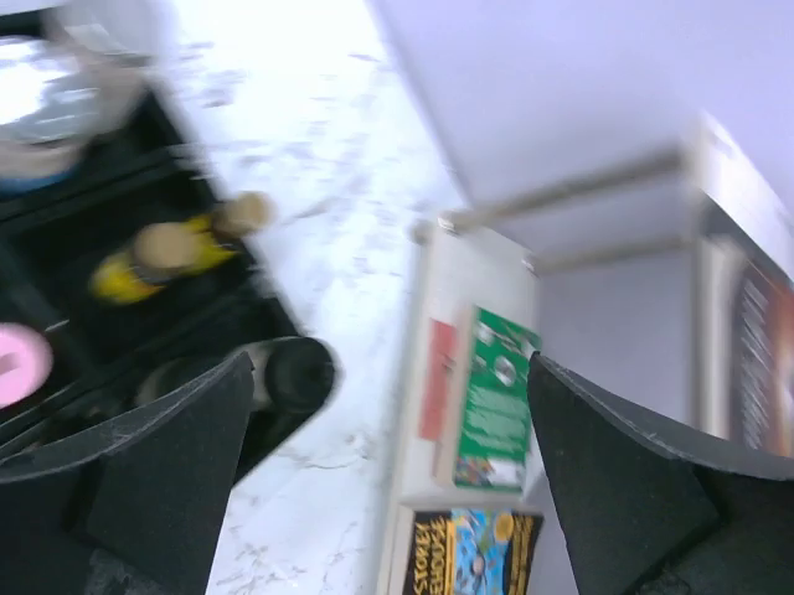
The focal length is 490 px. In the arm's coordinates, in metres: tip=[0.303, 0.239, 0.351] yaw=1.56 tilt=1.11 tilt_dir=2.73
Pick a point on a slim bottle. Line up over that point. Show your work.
Slim bottle: at (243, 216)
Spot straight below the gripper: (168, 357)
Offset right in the picture ≈ 0.027 m
Offset up in the picture ≈ 0.095 m
Picture right, in the arm's axes = (cos(yaw), sin(yaw)) = (cos(1.56), sin(1.56)) = (0.011, 1.000)
Picture up, in the arm's axes = (-sin(yaw), cos(yaw)) = (-1.000, 0.011)
Move = offset right × picture right + offset up × picture up = 0.027 × (0.011, 1.000) + 0.095 × (-1.000, 0.011) = (-0.095, 0.028) m
New position = tip + move = (0.303, 0.239) + (-0.095, 0.028) = (0.208, 0.267) m
Length of the move = √((-0.095)² + 0.028²) = 0.099 m
Lined up before the move (within 0.02 m)? 0.099 ≥ 0.02, so no
